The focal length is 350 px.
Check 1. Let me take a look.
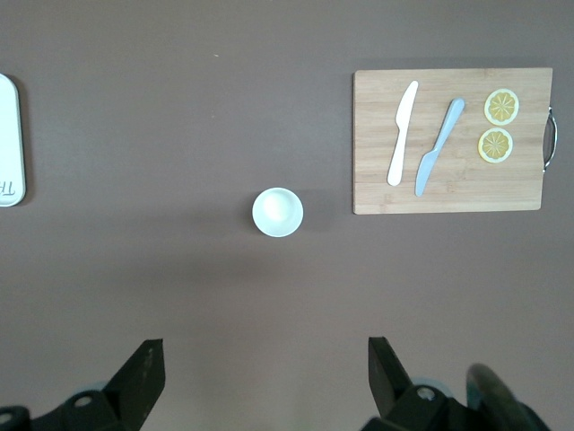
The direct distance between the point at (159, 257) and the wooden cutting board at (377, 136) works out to 44 cm.
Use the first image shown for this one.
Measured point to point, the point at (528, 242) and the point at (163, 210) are 66 cm apart.
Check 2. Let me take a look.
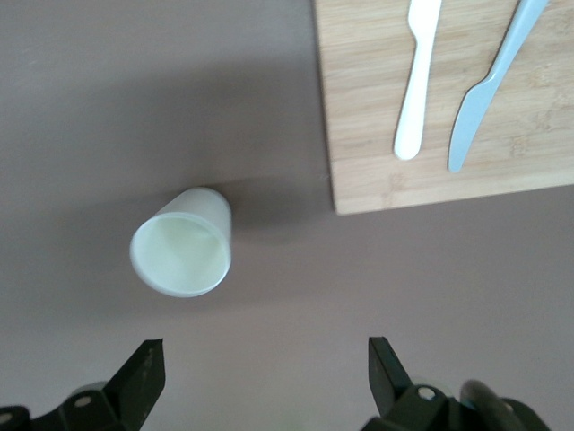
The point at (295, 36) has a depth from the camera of 28 cm.
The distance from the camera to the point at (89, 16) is 27 cm.
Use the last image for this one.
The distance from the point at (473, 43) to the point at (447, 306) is 28 cm.
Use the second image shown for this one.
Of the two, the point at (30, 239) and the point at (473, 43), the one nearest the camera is the point at (473, 43).
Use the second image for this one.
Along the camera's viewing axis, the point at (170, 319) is 40 cm out.
